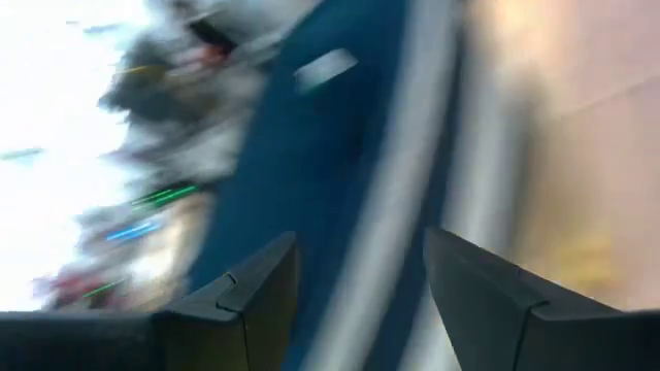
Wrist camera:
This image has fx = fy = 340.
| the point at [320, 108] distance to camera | 48.3 centimetres. |
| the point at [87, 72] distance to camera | 273.1 centimetres. |
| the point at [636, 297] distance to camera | 26.7 centimetres. |
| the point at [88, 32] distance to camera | 273.4 centimetres. |
